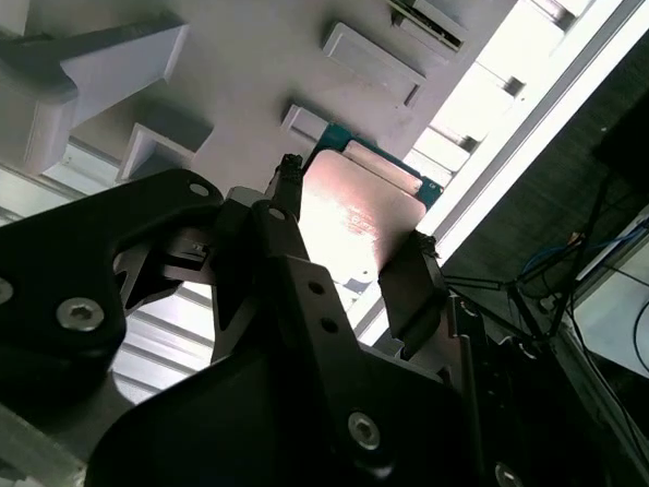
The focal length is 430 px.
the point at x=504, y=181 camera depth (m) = 0.280
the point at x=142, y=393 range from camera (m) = 0.389
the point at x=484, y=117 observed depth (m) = 0.259
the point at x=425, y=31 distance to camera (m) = 0.209
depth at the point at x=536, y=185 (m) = 1.171
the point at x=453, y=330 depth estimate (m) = 0.105
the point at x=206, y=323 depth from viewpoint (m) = 0.346
